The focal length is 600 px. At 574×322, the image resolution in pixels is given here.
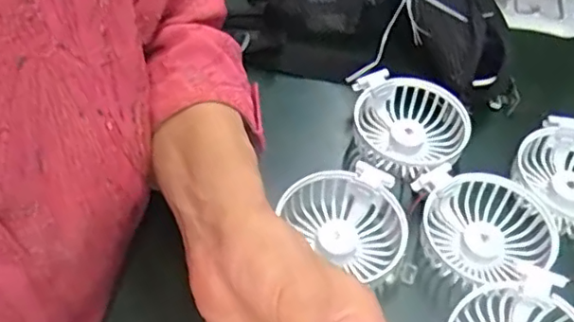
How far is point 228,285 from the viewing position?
295mm

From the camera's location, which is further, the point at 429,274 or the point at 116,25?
the point at 429,274

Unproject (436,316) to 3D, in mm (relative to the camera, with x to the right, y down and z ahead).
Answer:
(101, 106, 411)

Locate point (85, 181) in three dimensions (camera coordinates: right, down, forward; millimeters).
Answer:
(-105, 11, 314)

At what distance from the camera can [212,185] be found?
0.330 m

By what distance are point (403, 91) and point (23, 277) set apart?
331 mm

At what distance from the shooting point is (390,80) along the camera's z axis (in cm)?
49.8

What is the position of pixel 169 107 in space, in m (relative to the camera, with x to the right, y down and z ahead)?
(-0.075, -0.034, 0.382)

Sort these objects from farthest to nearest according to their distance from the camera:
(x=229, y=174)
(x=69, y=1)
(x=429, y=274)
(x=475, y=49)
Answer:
(x=475, y=49)
(x=429, y=274)
(x=229, y=174)
(x=69, y=1)

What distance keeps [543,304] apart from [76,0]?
1.032 ft

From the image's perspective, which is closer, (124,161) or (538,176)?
(124,161)

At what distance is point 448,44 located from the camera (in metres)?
0.494

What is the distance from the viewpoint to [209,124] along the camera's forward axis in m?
0.362

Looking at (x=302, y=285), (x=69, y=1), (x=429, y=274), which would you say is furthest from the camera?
(x=429, y=274)

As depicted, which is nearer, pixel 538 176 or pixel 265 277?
pixel 265 277

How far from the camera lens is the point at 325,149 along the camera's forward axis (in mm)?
621

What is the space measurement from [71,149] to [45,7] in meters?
0.070

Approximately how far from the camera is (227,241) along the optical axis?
0.969 feet

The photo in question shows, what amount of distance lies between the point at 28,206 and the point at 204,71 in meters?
0.154

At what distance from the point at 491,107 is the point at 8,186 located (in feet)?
1.314

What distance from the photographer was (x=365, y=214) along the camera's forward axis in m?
0.447

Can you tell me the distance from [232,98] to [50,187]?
5.55 inches

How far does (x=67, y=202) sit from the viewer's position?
0.304 metres
